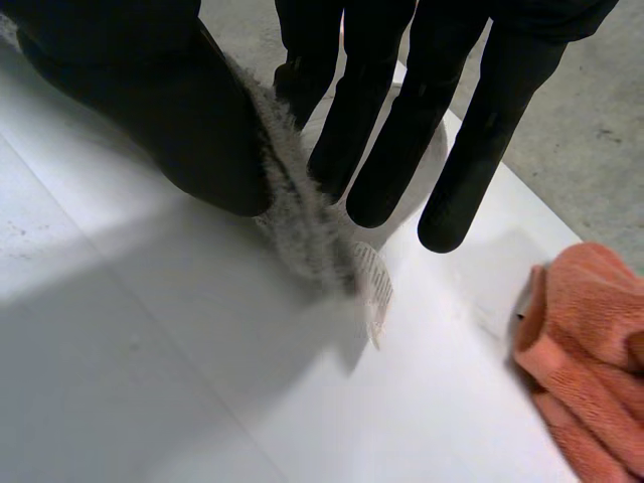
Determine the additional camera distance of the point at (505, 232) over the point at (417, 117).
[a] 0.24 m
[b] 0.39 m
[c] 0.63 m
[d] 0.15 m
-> [a]
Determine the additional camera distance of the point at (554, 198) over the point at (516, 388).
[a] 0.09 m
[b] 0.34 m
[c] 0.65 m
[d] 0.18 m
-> [b]
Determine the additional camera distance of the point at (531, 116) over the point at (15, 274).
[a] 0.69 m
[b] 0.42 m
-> [b]
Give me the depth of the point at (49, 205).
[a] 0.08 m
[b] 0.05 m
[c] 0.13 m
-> [c]
